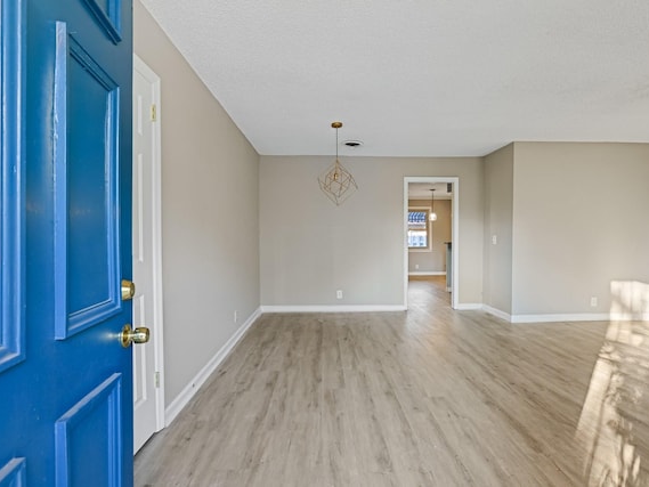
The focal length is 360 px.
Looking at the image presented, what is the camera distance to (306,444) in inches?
79.9

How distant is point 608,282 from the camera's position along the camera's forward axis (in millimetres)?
4750

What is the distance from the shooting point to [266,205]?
5.63 meters

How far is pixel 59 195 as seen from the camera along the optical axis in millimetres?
686

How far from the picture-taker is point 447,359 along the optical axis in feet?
11.1

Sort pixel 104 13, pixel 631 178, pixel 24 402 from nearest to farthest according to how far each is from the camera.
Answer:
pixel 24 402
pixel 104 13
pixel 631 178

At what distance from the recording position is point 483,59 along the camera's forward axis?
8.34ft

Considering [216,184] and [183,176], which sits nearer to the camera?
[183,176]

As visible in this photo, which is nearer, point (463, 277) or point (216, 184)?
point (216, 184)

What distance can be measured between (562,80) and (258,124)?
2.97 m

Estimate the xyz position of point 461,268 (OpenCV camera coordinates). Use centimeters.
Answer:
(220, 40, 561)

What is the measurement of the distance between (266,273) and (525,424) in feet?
13.5

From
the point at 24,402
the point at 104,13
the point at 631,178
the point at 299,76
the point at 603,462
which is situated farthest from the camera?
the point at 631,178

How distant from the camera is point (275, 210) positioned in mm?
5632

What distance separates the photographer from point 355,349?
12.3ft

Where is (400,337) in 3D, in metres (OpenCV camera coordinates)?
(0.91, 1.11, 4.19)

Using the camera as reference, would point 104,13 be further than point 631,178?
No

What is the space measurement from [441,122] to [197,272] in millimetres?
3021

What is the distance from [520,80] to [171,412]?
3.60 m

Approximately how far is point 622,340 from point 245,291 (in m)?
4.42

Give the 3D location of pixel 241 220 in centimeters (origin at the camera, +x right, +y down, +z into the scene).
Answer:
(-100, -28, 433)

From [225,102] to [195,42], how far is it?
39.9 inches

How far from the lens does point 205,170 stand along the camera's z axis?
118 inches
